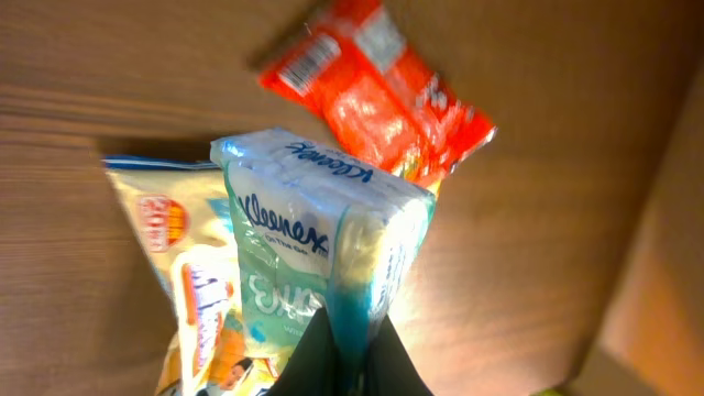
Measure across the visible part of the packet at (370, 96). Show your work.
Actual span ≈ 15.7 cm
Edges: (308, 29), (444, 176)
Span in the image = sqrt((444 - 308)^2 + (176 - 29)^2) = 200 px
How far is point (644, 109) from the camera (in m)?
0.442
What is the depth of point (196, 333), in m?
0.245
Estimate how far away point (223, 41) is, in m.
0.253
